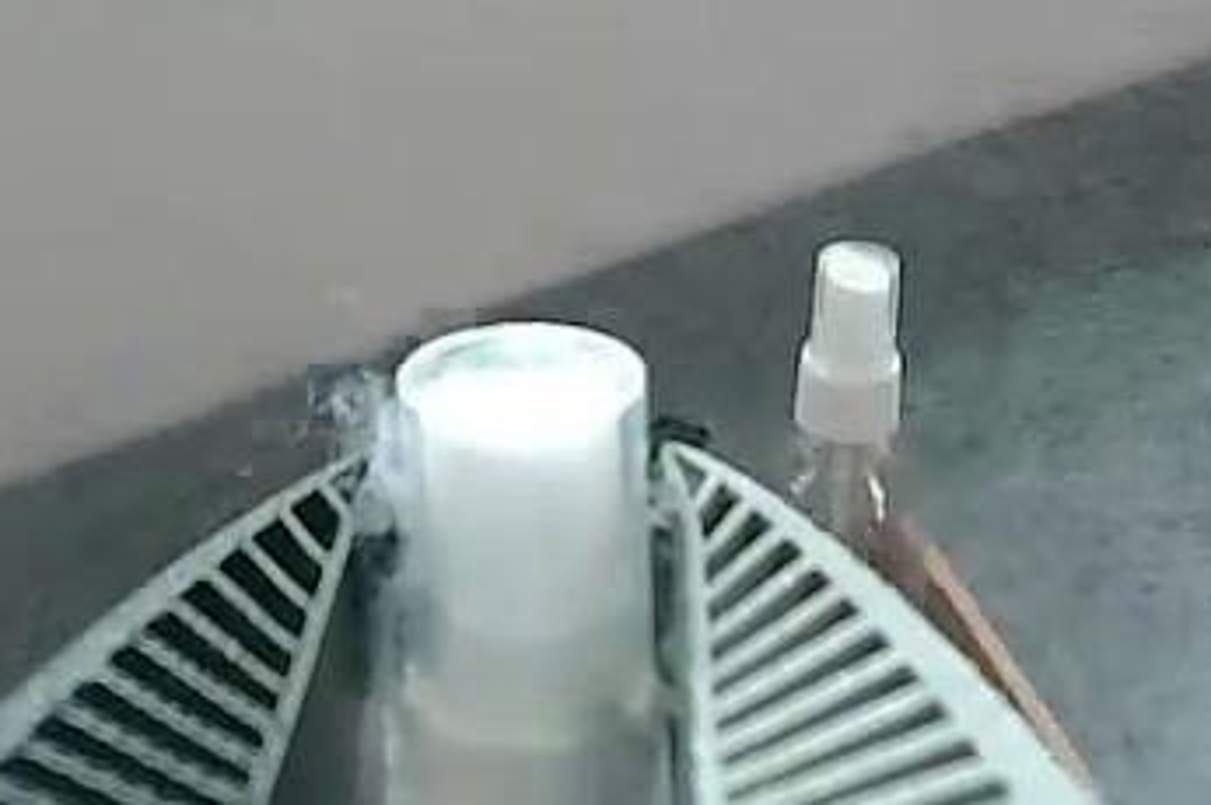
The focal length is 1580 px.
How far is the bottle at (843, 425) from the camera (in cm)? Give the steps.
Actual size ≈ 2.2 cm
Edge pixels: (798, 430), (899, 421)
Size in pixels = sqrt((899 - 798)^2 + (430 - 421)^2) = 101 px
Depth = focal length * actual size / size in pixels = 1580 * 2.2 / 101 = 34.4 cm
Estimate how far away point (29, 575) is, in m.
0.490
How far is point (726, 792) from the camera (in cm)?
9.2
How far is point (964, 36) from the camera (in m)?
0.618
